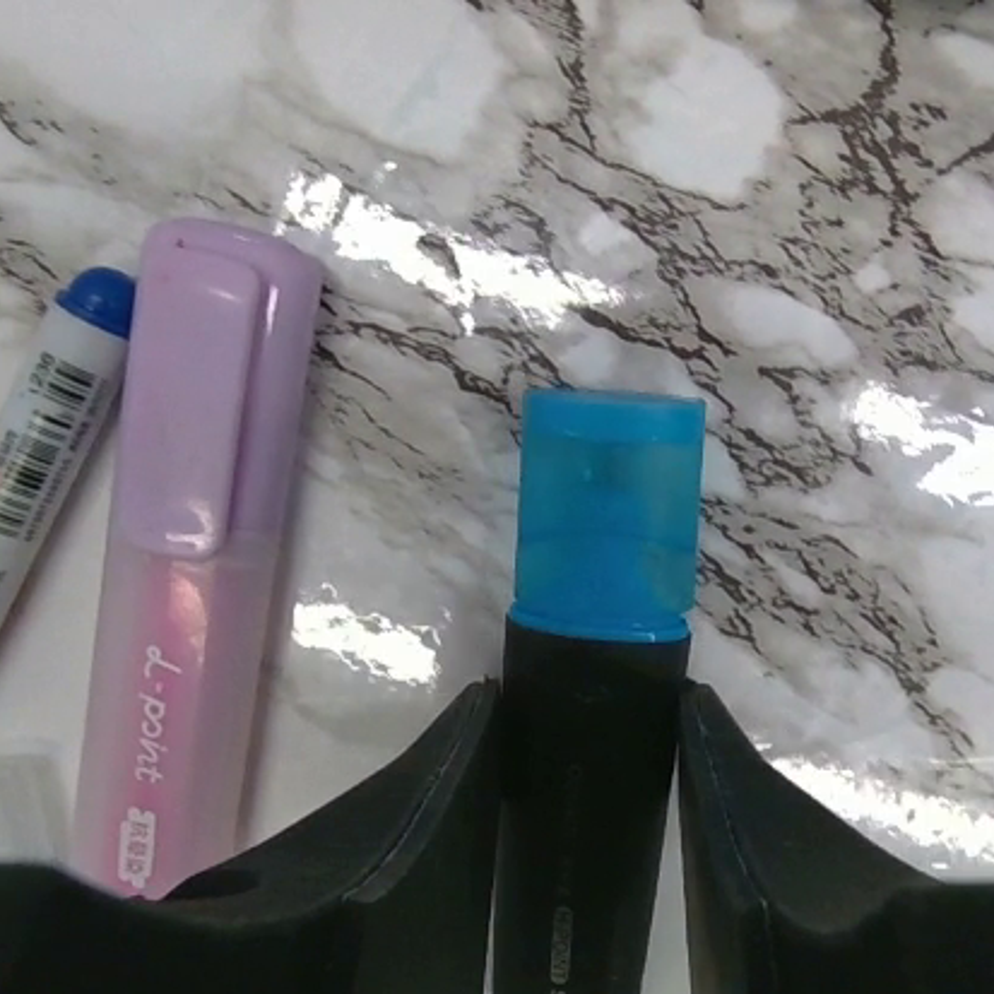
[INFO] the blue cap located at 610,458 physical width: 25 mm.
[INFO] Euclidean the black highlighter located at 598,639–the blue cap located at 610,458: 25 mm.
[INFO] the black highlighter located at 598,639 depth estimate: 134 mm.
